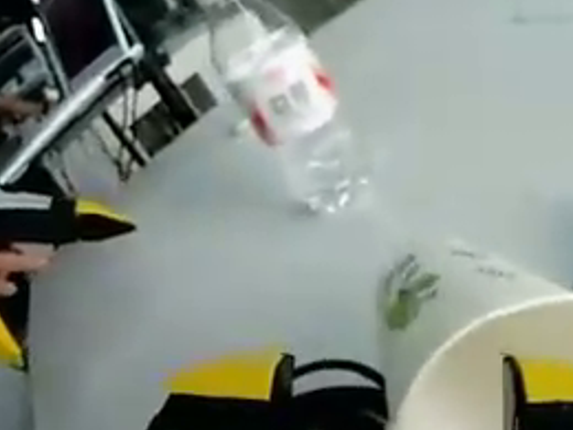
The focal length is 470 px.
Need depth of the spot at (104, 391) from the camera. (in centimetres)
Around 31.0 cm.
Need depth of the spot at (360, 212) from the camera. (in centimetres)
Around 30.1 cm.
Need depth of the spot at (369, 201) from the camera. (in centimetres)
Around 30.4 cm.
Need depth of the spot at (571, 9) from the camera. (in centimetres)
Around 34.7 cm.
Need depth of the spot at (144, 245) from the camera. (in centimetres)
Around 46.5 cm.
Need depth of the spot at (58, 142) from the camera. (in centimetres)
Around 54.4 cm.
